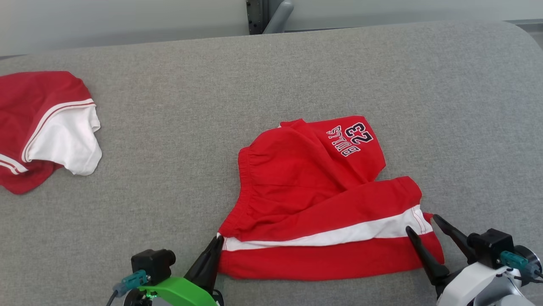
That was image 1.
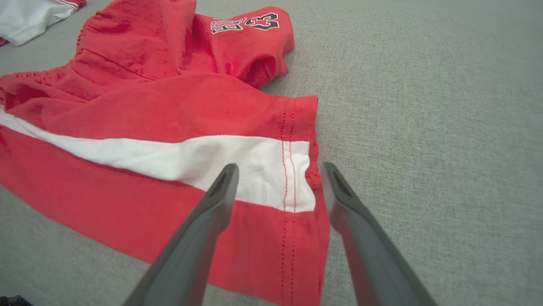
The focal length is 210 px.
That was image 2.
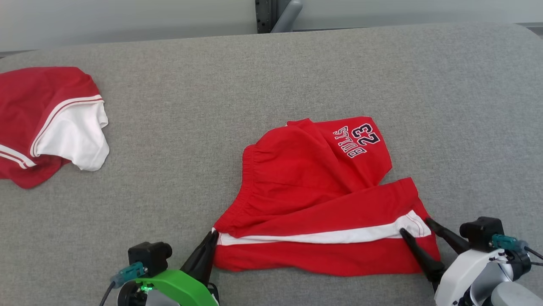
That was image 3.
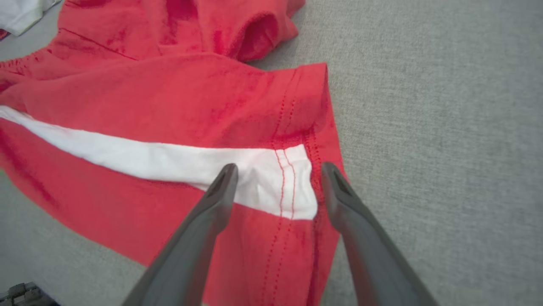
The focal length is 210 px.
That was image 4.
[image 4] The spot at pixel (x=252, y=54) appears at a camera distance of 14.1cm.
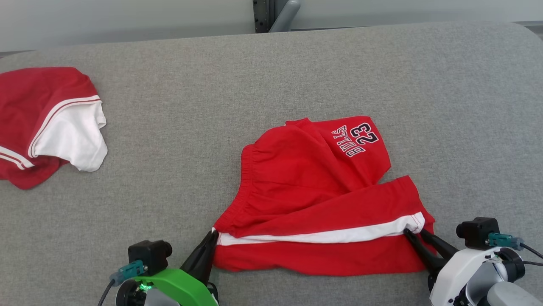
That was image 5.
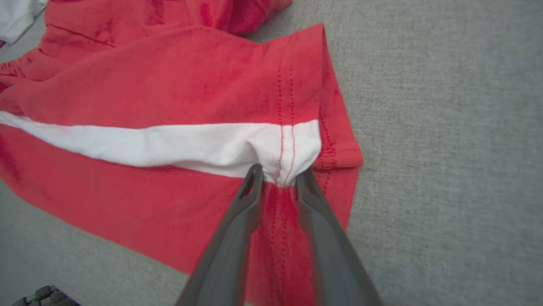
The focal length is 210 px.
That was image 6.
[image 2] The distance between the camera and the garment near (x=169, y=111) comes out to 14.7cm.
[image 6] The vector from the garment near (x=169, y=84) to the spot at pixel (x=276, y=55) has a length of 5.8cm.
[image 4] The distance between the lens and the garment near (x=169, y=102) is 12.9cm.
